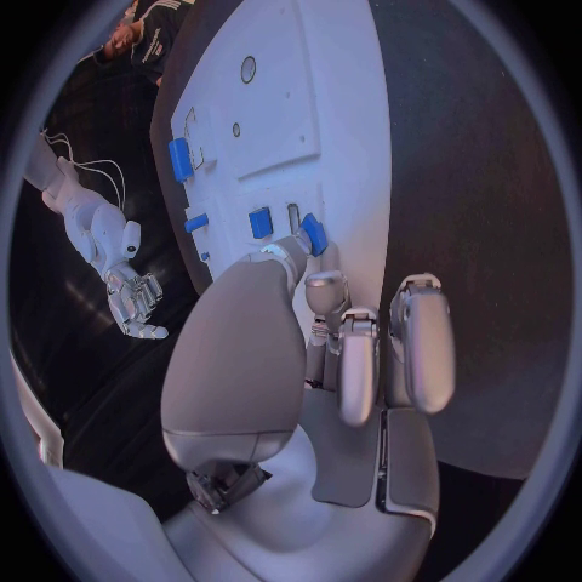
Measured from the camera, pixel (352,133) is 0.086 m away.
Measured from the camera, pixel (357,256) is 0.125 m away.
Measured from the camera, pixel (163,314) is 0.948 m away.
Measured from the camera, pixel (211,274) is 0.372 m away.
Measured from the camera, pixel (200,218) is 0.231 m away.
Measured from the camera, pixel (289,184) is 0.127 m away.
